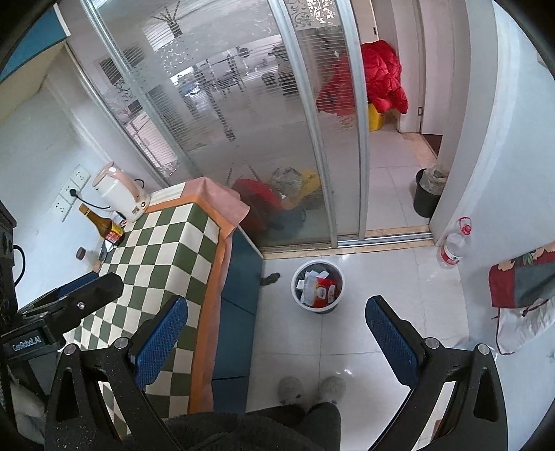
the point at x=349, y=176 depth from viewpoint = 85.4 cm
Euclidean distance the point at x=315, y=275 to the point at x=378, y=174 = 104.3 cm
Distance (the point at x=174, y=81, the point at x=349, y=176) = 78.0 cm
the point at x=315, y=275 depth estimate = 101.4 cm
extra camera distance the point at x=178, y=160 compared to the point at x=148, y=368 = 74.7 cm
